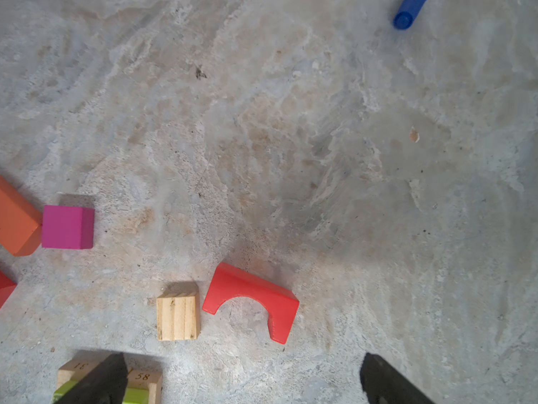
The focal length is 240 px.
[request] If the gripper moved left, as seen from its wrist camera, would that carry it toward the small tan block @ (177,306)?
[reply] Yes
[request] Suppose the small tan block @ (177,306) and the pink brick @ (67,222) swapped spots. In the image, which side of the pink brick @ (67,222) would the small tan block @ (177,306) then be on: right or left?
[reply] Left
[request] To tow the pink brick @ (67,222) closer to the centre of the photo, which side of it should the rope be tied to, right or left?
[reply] Right
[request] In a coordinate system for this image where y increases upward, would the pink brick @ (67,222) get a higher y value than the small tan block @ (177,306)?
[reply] Yes
